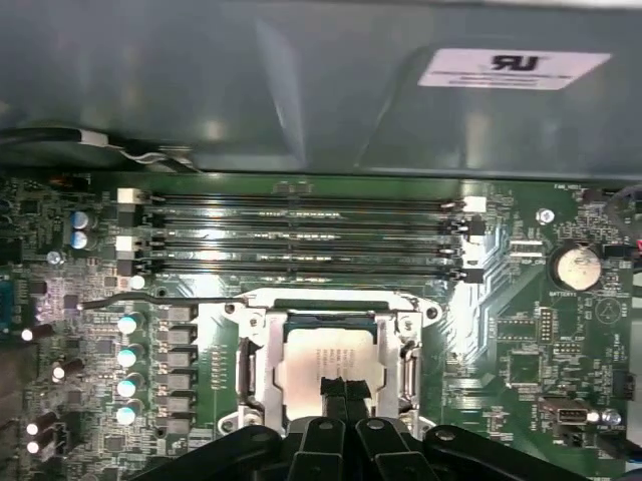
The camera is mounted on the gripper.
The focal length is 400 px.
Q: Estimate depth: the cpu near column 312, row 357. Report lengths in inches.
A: 7.0in
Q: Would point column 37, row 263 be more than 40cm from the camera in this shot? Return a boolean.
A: false
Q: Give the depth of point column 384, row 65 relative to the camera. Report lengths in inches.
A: 3.0in
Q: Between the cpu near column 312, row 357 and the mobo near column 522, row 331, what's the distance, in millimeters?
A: 100mm
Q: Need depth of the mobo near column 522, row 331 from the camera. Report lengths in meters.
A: 0.187m
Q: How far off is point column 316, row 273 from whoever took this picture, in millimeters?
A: 185mm
